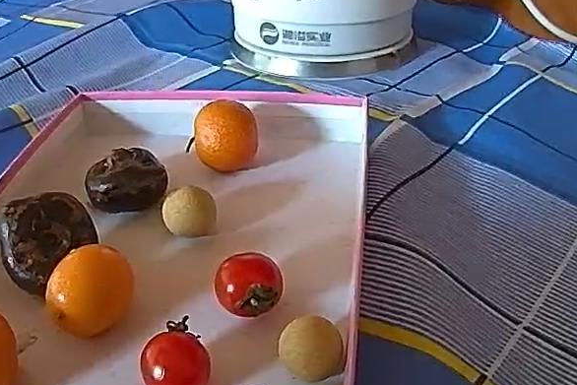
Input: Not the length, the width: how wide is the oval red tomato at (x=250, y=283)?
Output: 0.028 m.
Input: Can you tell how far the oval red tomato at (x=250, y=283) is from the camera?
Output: 0.235 m.
